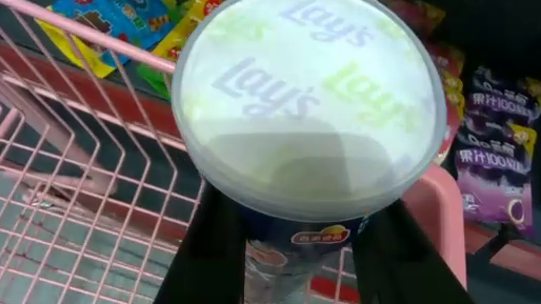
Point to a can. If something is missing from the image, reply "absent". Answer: [301, 121]
